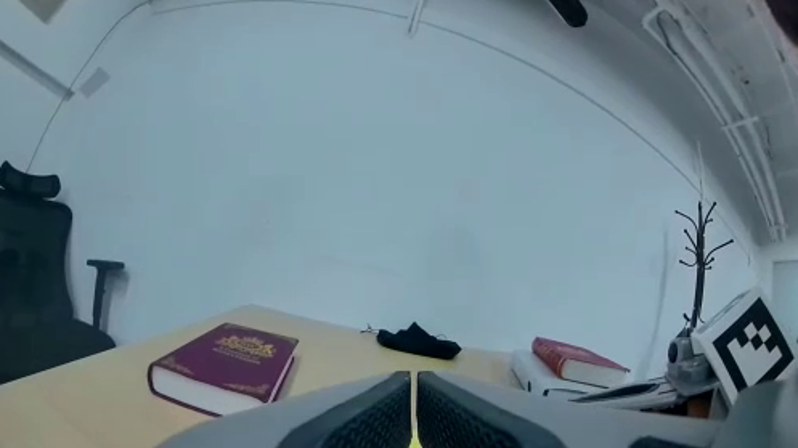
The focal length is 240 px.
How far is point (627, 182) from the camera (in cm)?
104.3
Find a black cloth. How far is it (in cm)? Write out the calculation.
Pixel: (411, 339)
Edges: (380, 331), (460, 347)
Size in the image = √((460 - 380)² + (347 - 331)²) = 82 px
Actual size ≈ 25.5 cm
Depth = focal length · actual size / size in the image = 240 · 25.5 / 82 = 74.6 cm
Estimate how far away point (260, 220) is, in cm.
74.4
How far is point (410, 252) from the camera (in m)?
0.826
